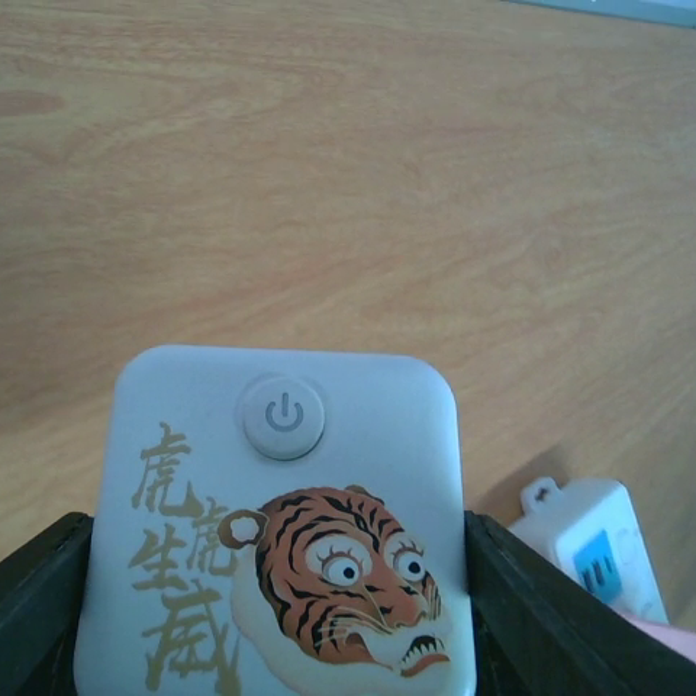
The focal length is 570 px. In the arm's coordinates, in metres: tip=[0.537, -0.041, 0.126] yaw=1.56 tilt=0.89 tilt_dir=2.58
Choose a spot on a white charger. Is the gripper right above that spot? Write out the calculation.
White charger: pixel (582, 525)
Going straight down, the gripper lands at: (276, 544)
Offset right in the picture ≈ 0.230 m
Offset up in the picture ≈ -0.003 m
Picture right, in the arm's axes = (cos(yaw), sin(yaw)) = (cos(1.56), sin(1.56)) = (0.011, 1.000)
Picture up, in the arm's axes = (-sin(yaw), cos(yaw)) = (-1.000, 0.011)
Move = offset right · picture right + offset up · picture up = 0.230 · (0.011, 1.000) + (-0.003) · (-1.000, 0.011) = (0.006, 0.230) m
New position = tip + move = (0.537, -0.041) + (0.006, 0.230) = (0.543, 0.189) m
Distance to move = √(0.006² + 0.230²) = 0.230 m
Lined up (within 0.02 m)? 0.230 ≥ 0.02, so no
